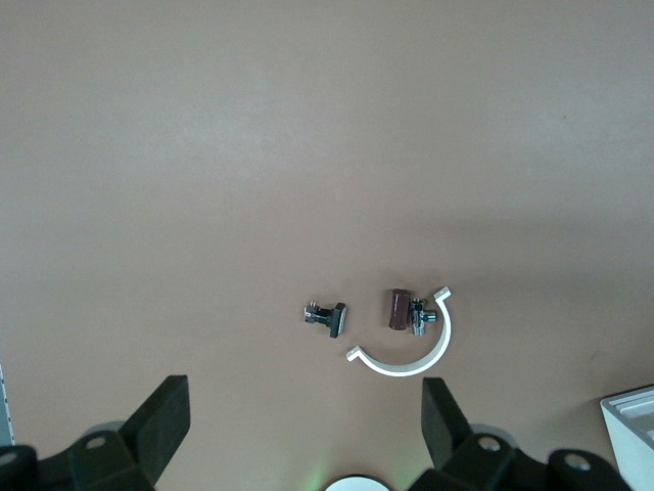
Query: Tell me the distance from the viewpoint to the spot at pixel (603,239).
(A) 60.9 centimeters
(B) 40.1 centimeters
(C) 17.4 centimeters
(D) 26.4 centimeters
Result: (A)
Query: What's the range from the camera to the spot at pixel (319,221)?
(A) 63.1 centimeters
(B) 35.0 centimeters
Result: (A)
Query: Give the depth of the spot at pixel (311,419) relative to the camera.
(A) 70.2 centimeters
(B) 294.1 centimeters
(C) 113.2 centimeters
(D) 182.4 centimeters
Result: (A)
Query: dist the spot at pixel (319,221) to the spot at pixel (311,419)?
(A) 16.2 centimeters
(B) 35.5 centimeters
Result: (B)
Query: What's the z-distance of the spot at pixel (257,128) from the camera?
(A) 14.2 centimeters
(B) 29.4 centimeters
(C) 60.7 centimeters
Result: (C)
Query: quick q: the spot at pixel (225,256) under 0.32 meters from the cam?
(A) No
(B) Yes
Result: (A)
